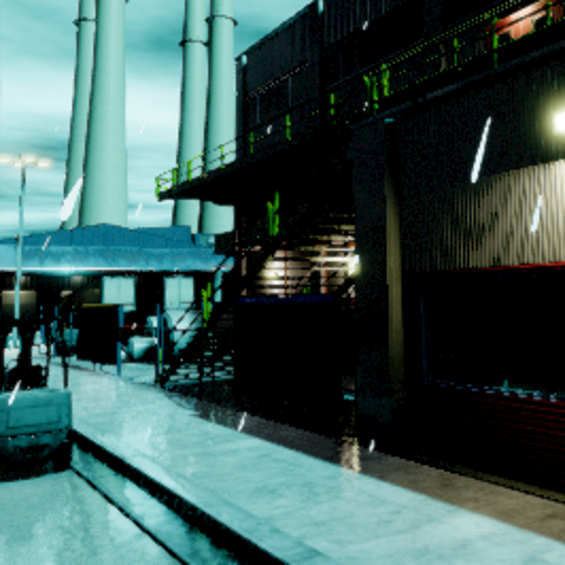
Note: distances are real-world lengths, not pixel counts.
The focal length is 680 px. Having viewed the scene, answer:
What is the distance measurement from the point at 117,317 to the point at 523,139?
58.3 ft

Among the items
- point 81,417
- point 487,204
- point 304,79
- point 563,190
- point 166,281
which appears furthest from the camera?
point 166,281

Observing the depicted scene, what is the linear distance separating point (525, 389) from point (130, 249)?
229ft

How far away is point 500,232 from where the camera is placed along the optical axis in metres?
8.27

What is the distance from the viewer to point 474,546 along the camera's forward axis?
5.93 meters

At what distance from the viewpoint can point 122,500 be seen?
9.11 metres

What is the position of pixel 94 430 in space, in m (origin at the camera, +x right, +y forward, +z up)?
(-3.03, 12.85, -2.39)

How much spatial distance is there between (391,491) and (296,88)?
25.6m

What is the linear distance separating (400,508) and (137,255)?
2700 inches

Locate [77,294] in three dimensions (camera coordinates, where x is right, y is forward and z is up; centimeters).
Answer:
(-1776, 6698, -46)

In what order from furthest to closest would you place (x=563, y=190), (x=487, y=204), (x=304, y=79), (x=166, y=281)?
(x=166, y=281) → (x=304, y=79) → (x=487, y=204) → (x=563, y=190)

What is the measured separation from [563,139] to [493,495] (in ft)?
13.2

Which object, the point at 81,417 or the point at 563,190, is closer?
the point at 563,190

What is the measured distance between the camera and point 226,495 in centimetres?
817

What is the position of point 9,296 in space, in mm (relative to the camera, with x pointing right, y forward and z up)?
(-24917, 71423, -600)

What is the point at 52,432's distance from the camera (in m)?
10.8

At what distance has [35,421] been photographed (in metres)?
10.7

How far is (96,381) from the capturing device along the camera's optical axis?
21071 millimetres

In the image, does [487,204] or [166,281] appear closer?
[487,204]

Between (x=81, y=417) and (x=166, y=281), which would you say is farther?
(x=166, y=281)

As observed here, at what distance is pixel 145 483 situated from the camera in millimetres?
9420

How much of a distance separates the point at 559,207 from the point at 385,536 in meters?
3.96

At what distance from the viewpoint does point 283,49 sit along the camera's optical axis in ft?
104
